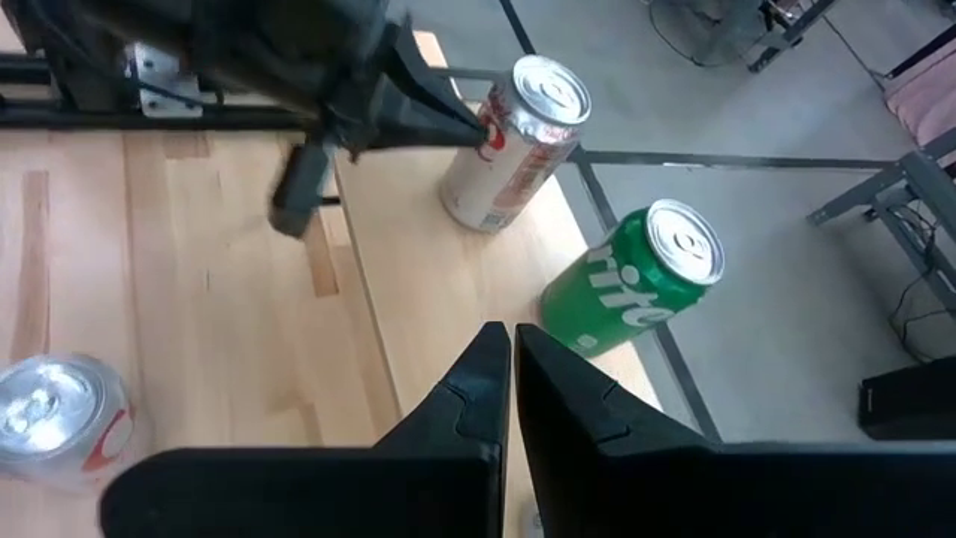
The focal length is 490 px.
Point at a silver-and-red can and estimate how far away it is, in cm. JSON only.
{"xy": [535, 109], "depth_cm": 29.0}
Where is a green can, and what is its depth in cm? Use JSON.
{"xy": [646, 275], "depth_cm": 26.7}
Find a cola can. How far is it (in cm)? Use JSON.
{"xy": [64, 396], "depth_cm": 25.1}
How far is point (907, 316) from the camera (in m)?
2.225
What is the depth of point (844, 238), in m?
2.499
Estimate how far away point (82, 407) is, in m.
0.252
